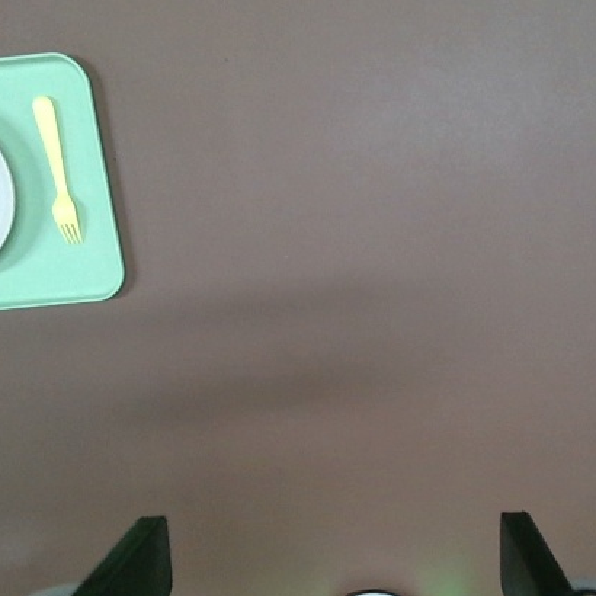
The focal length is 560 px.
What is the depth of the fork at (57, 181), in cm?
59.0
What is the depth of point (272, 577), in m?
0.737
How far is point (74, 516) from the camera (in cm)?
72.4
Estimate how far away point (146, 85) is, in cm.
59.9
